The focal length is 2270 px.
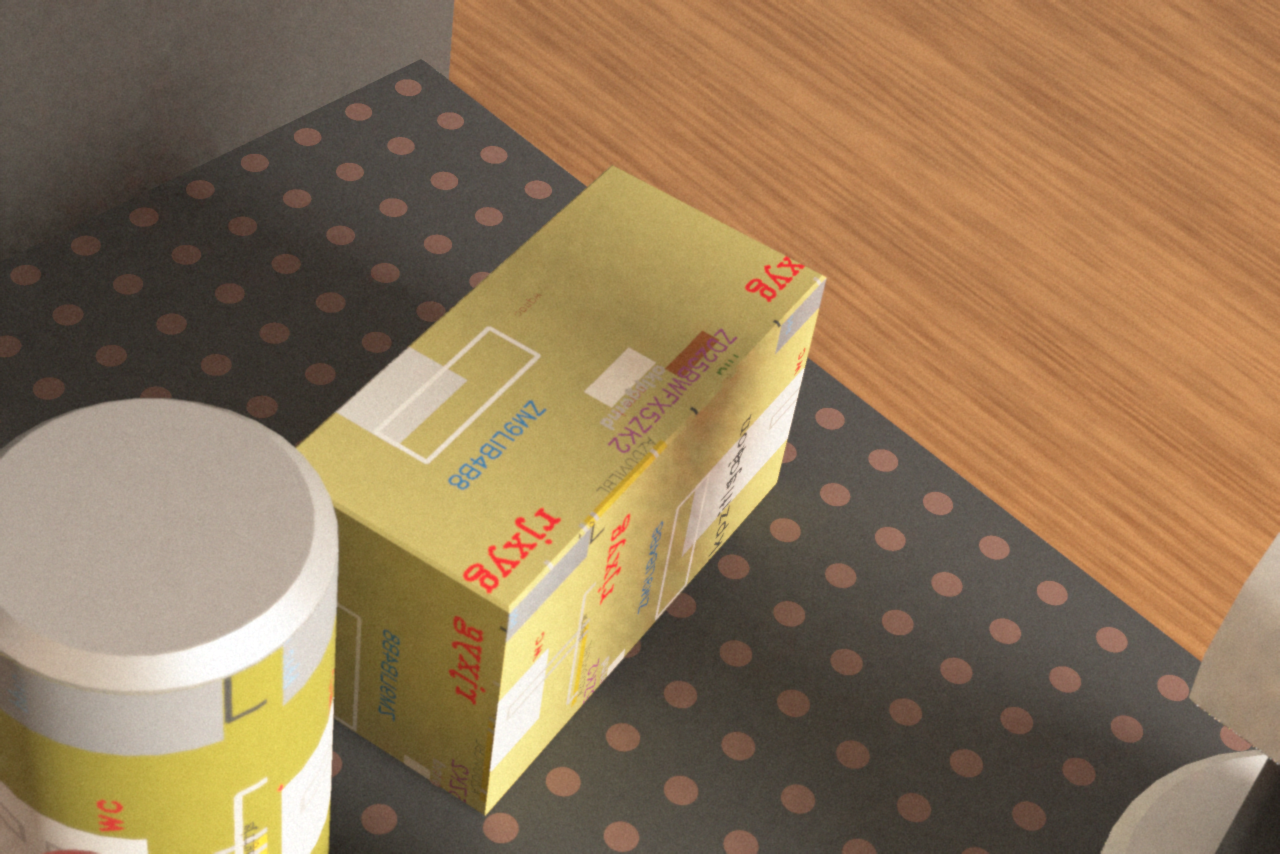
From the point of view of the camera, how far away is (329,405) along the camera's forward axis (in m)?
0.580

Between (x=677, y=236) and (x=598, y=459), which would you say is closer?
(x=598, y=459)

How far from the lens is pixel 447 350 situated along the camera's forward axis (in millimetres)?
495

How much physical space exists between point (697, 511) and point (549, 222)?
0.075 meters

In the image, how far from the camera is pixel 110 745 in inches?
15.02

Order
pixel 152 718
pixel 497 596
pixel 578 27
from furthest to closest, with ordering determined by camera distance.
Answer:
pixel 578 27 > pixel 497 596 > pixel 152 718

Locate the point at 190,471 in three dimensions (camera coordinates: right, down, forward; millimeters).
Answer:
(-79, 8, 399)

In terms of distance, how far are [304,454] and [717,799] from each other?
0.124m

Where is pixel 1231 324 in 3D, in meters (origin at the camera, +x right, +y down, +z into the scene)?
(0.451, -0.078, 1.730)

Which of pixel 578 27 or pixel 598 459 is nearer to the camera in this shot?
pixel 598 459

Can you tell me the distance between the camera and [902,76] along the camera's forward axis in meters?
1.893

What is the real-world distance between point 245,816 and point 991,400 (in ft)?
4.196

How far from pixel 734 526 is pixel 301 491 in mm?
185

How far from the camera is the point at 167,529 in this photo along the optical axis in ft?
1.277

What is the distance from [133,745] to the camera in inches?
15.02

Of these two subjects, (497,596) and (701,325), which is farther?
(701,325)

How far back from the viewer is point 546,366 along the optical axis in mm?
495

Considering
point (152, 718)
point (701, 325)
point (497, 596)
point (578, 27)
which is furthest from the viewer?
point (578, 27)

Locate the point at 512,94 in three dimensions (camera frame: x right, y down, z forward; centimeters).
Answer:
(-10.2, -26.6, 181.6)

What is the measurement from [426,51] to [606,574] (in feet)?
0.801

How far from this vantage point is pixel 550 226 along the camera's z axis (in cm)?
52.6

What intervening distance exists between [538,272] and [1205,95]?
59.71 inches

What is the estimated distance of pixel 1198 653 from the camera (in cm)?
150.3
